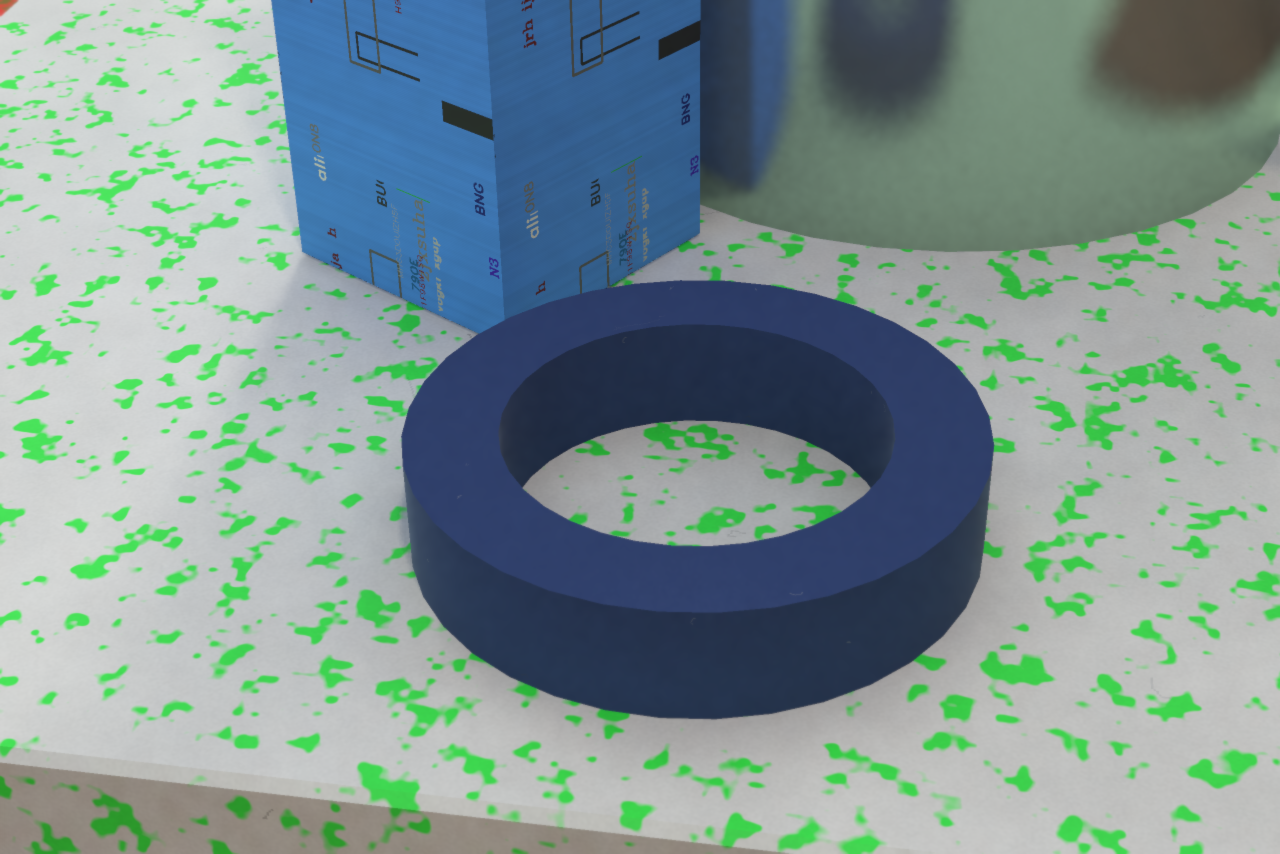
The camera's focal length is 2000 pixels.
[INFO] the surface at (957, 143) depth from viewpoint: 47 cm
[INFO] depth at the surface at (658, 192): 48 cm
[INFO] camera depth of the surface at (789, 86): 48 cm
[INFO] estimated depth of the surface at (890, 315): 46 cm
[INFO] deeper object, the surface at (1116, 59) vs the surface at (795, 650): The surface at (1116, 59)
